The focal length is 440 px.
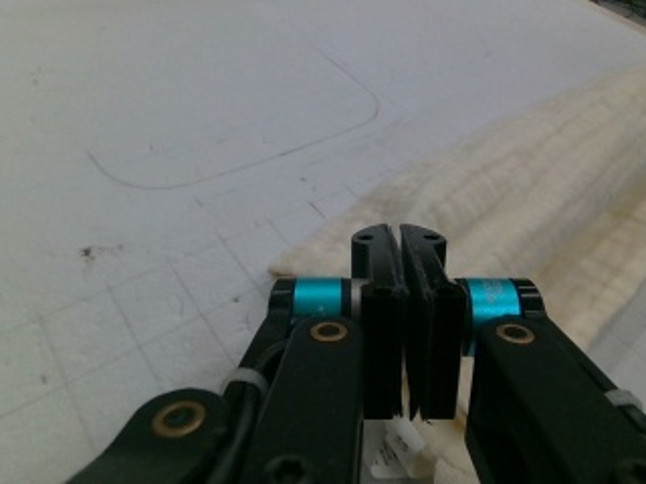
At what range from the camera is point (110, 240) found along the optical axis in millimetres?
153

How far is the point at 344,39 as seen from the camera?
0.933 ft

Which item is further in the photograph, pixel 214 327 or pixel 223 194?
pixel 223 194

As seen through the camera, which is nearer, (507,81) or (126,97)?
(126,97)

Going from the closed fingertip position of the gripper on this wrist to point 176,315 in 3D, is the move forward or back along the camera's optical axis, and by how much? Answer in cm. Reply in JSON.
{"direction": "forward", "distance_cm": 2.6}

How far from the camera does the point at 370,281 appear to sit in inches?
3.27

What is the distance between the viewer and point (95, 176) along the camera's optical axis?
0.173 metres

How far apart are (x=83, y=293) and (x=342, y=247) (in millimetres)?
85

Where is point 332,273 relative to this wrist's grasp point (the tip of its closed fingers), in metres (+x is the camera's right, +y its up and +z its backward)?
(-0.014, -0.004, -0.037)

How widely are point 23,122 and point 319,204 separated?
0.424ft

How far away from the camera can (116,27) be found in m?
0.254

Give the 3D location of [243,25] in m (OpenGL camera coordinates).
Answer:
(-0.050, 0.137, -0.278)

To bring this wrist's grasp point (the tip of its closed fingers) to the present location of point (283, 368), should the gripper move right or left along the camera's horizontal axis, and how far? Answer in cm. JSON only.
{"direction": "left", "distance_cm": 2.3}

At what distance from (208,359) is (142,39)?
0.660 feet

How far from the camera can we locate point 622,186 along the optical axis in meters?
0.203

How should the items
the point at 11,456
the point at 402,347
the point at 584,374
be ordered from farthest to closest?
the point at 11,456
the point at 402,347
the point at 584,374

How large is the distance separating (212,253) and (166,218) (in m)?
0.024

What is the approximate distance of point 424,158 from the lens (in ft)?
0.688

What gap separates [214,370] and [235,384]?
0.218ft

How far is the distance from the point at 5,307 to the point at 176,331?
49mm

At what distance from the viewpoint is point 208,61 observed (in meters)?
0.242

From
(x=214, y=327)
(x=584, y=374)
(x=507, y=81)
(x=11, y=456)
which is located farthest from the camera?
(x=507, y=81)

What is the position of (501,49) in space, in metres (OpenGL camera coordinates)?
(0.132, 0.143, -0.314)

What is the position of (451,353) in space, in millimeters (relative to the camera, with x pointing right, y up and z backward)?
(23, -20, -76)

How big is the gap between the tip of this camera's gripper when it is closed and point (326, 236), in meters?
0.056

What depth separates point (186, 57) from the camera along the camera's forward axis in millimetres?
242

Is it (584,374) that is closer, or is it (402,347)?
(584,374)
